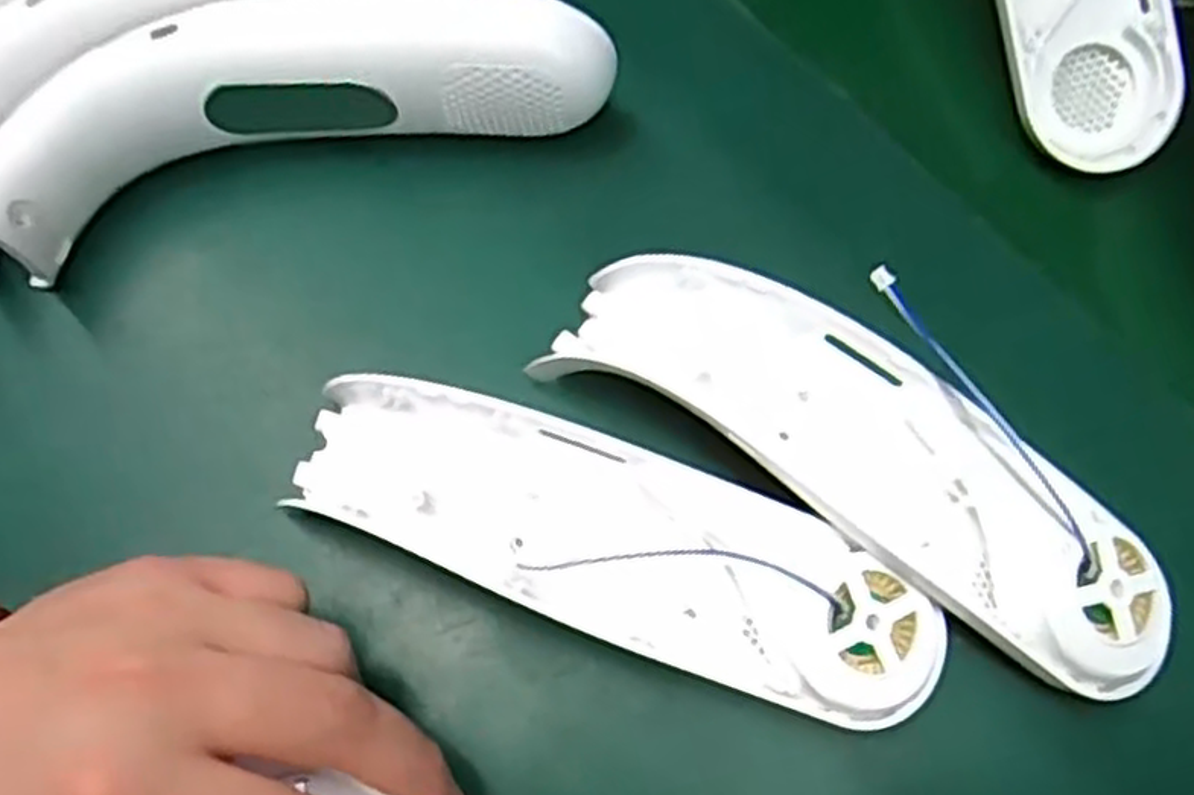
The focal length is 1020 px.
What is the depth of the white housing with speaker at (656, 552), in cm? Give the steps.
Edge pixels: (316, 426), (942, 670)
True size ≈ 19.3 cm
Apparent size = √((942 - 316)² + (670 - 426)²) = 672 px
Depth = focal length × true size / apparent size = 1020 × 19.3 / 672 = 29.3 cm
